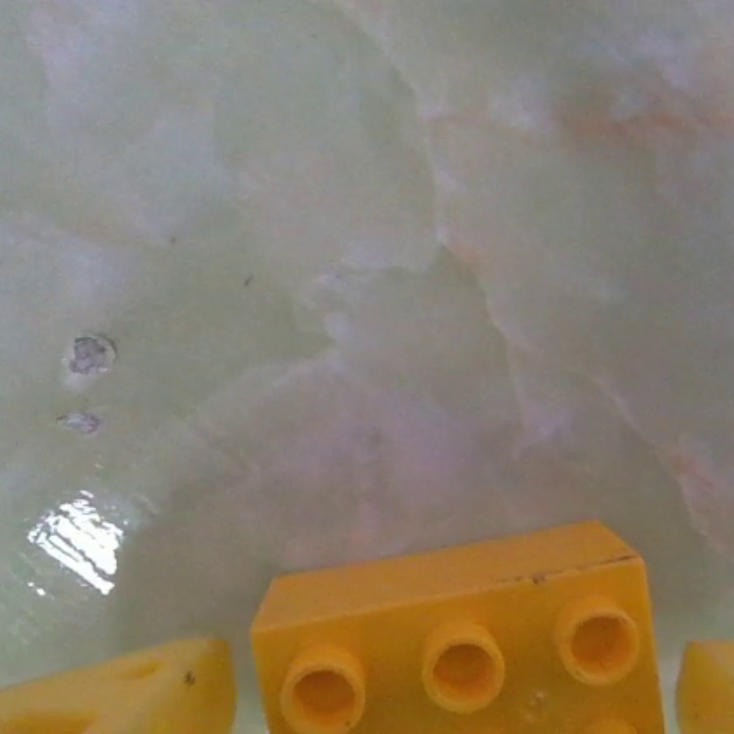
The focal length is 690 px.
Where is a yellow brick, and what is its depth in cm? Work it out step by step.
Pixel: (430, 712)
Edge pixels: (270, 724), (654, 656)
Size in the image = sqrt((654 - 270)^2 + (724 - 656)^2) = 390 px
Real size ≈ 4.7 cm
Depth = focal length * real size / size in the image = 690 * 4.7 / 390 = 8.3 cm
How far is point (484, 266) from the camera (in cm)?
9.5
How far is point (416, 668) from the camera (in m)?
0.08
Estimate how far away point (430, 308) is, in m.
0.10
